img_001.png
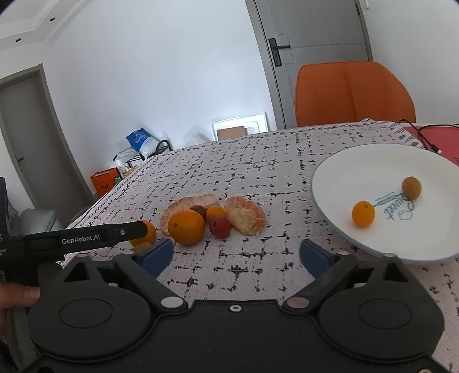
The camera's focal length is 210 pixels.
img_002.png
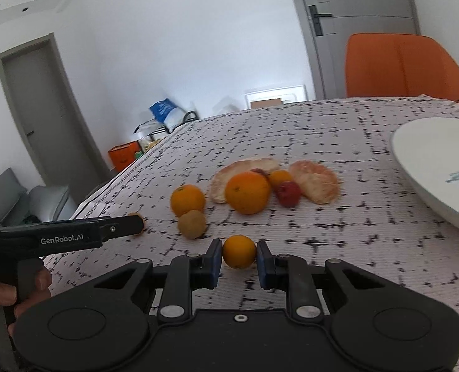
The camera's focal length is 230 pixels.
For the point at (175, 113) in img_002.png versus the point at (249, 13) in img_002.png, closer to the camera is the point at (249, 13) in img_002.png.
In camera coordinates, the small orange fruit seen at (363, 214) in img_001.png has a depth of 6.9 inches.
